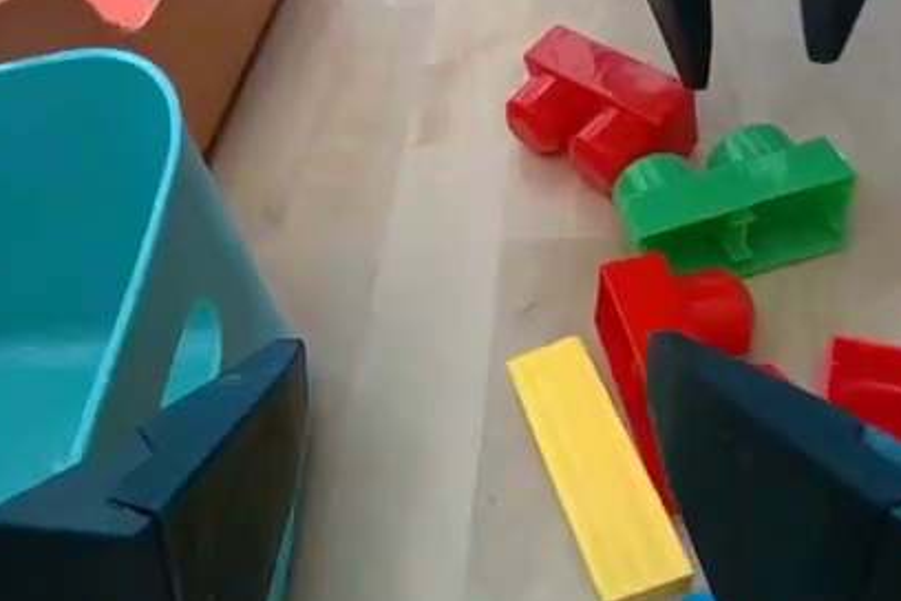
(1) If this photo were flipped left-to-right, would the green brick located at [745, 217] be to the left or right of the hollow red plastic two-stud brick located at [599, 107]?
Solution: left
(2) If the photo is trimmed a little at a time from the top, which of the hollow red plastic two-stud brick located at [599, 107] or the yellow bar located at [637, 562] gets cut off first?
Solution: the hollow red plastic two-stud brick
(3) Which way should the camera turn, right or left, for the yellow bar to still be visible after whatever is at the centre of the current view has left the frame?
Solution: right
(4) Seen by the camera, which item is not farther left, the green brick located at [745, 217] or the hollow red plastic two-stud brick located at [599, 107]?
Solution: the green brick
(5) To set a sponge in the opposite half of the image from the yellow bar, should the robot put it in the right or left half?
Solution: left
